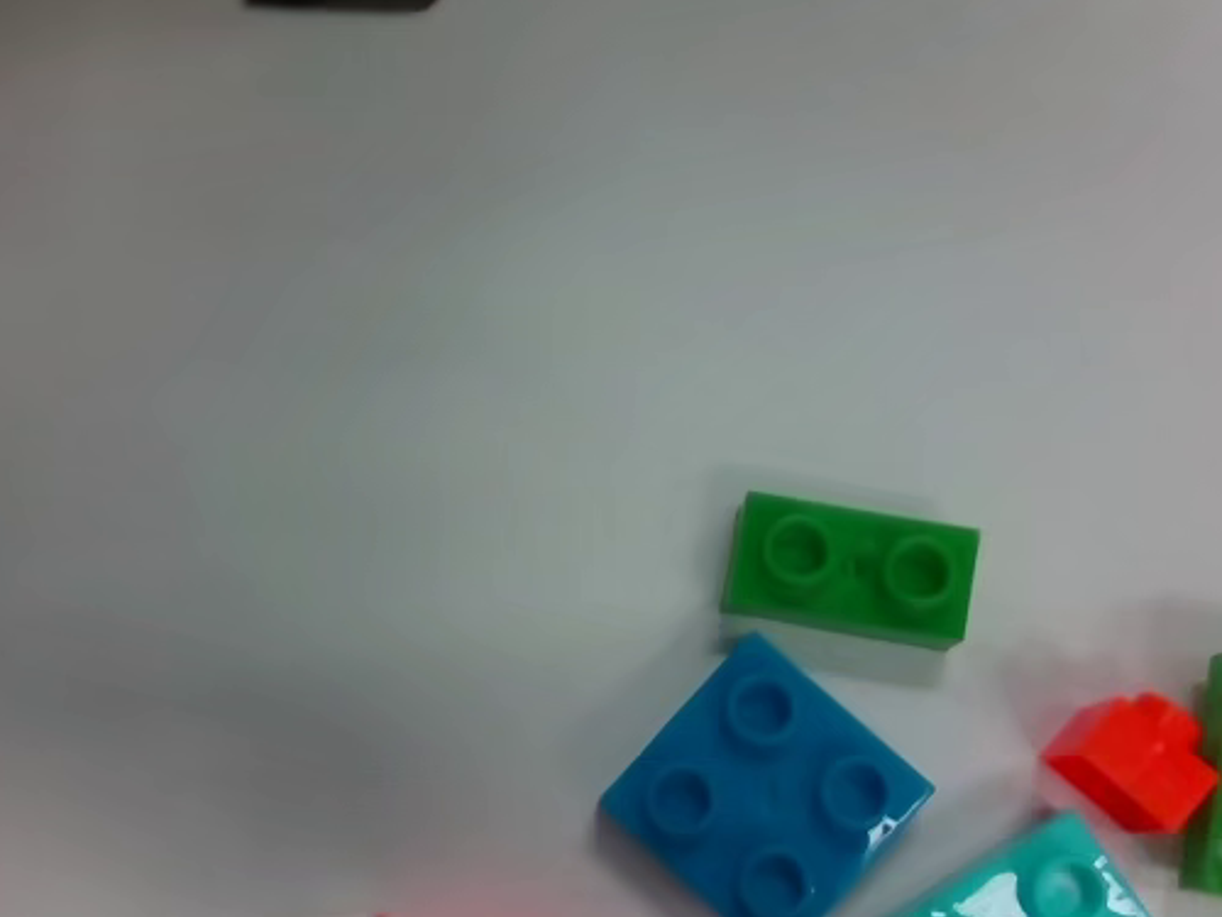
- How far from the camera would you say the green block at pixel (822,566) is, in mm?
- about 196 millimetres
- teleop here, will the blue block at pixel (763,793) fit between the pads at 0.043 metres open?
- yep
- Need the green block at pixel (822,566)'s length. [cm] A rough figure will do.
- about 3 centimetres
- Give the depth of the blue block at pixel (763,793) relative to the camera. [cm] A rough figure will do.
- about 19 centimetres
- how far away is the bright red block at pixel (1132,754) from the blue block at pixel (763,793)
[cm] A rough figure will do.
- about 5 centimetres
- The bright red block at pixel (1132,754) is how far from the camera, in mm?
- about 187 millimetres
